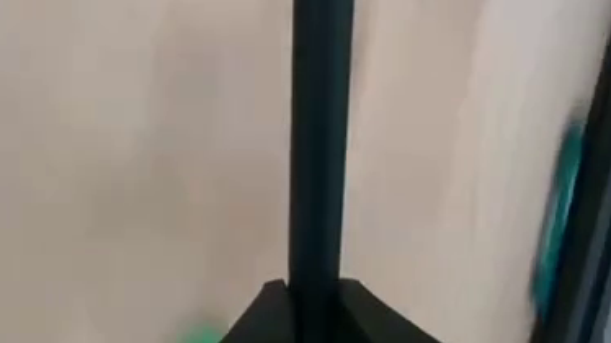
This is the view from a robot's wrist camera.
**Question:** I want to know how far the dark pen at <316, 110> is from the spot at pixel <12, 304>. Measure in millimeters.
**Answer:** 161 millimeters

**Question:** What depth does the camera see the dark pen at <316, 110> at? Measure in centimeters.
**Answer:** 8.9 centimeters

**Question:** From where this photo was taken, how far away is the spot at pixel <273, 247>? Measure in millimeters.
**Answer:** 216 millimeters

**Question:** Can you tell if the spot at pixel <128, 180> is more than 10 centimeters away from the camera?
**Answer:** Yes

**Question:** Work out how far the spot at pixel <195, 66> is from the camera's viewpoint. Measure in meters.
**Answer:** 0.205 meters

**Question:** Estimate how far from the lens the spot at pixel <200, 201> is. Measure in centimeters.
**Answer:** 20.6 centimeters

